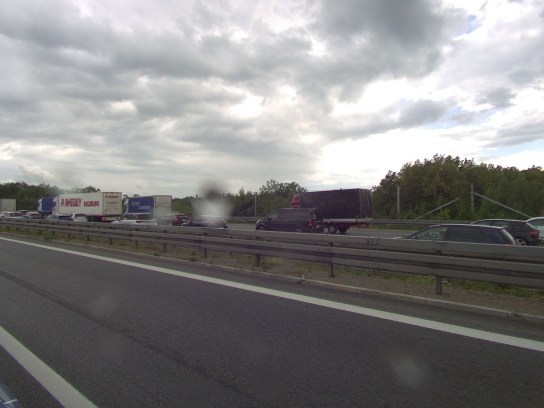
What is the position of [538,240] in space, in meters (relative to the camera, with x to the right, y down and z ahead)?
(3.67, 0.50, 4.91)

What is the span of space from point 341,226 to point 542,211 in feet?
86.5

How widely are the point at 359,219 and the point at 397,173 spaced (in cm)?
5087

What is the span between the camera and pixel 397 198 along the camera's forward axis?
3331 cm

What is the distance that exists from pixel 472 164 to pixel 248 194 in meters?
35.9

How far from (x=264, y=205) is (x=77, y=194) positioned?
25.5m

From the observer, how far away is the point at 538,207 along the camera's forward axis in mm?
38280

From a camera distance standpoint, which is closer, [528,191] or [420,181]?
[528,191]

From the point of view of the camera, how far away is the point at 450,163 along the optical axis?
60809mm

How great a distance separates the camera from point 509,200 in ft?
123

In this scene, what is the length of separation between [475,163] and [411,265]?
189 feet

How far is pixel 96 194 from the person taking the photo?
1622 inches

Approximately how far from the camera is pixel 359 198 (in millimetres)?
24351

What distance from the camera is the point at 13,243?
558 inches

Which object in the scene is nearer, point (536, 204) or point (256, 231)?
point (256, 231)

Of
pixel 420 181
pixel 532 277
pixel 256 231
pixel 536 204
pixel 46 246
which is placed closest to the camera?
pixel 532 277

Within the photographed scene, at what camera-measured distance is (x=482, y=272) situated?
513 cm

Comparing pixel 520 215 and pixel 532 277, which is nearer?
pixel 532 277

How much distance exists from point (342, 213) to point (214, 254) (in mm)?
13278

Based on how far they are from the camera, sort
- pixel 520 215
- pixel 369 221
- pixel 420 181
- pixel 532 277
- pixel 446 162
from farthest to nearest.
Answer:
1. pixel 420 181
2. pixel 446 162
3. pixel 520 215
4. pixel 369 221
5. pixel 532 277

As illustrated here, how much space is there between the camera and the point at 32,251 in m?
11.4

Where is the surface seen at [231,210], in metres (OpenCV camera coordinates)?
(-6.14, 0.93, 51.14)

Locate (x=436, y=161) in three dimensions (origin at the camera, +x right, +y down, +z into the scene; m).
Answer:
(28.08, -7.07, 59.85)
